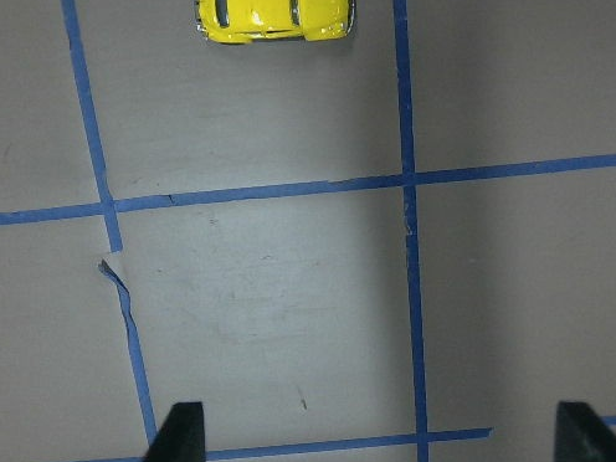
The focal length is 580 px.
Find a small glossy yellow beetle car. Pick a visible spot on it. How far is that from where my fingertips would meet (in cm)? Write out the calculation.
Where the fingertips would meet: at (375, 416), depth ~ 16.0 cm
Small glossy yellow beetle car: at (241, 9), depth ~ 39.4 cm
Ahead = object depth - fingertip depth = 39.4 - 16.0 = 23.4 cm
Right of the fingertips ~ -7.4 cm
Down from the fingertips ~ -19.5 cm
Total distance = sqrt(ahead**2 + right**2 + down**2) = sqrt(23.4**2 + (-7.4)**2 + (-19.5)**2) = 31.3 cm
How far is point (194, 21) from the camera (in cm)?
42.8
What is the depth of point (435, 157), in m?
0.457
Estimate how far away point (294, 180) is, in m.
0.460
